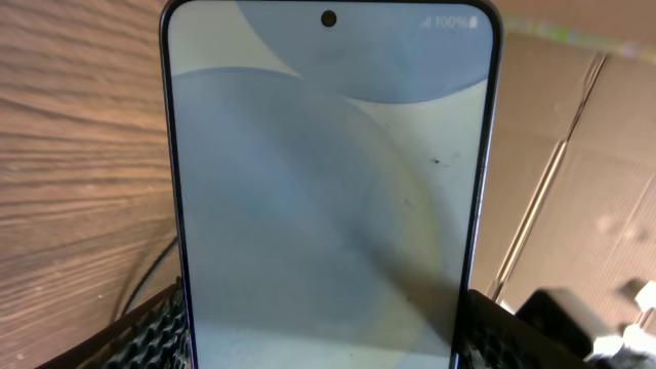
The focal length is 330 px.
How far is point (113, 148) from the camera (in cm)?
17.6
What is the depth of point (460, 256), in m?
0.08
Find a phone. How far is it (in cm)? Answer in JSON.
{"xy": [331, 92], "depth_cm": 7.6}
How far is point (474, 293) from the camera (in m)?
0.09
